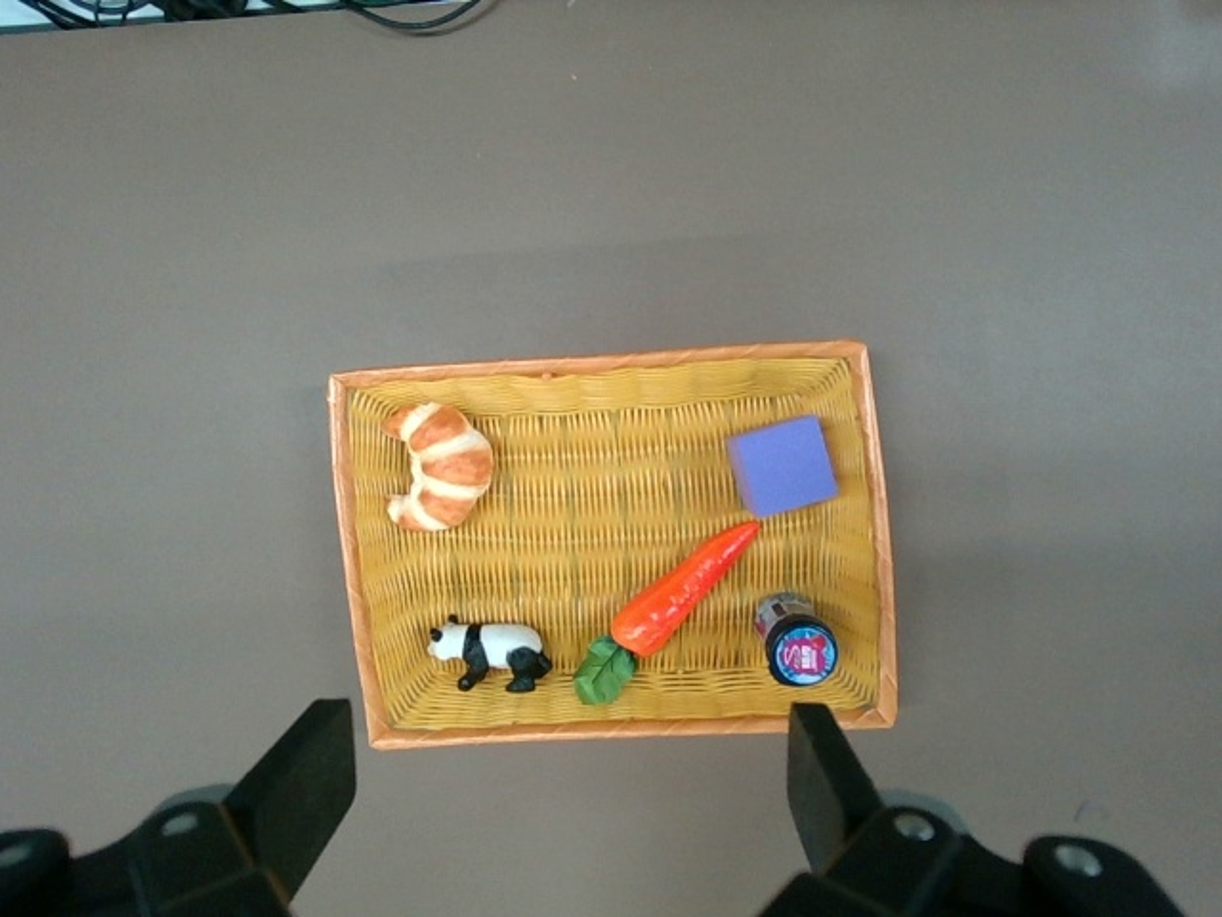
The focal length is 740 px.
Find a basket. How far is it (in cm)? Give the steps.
Position in the image: (613, 482)
Edge pixels: (347, 566), (886, 531)
Size in the image = √((886 − 347)² + (566 − 531)²) = 540 px
Actual size ≈ 39.6 cm
Depth = focal length × actual size ÷ size in the image = 740 × 39.6 ÷ 540 = 54.3 cm
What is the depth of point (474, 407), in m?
0.59
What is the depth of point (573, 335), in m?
0.60
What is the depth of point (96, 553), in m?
0.62
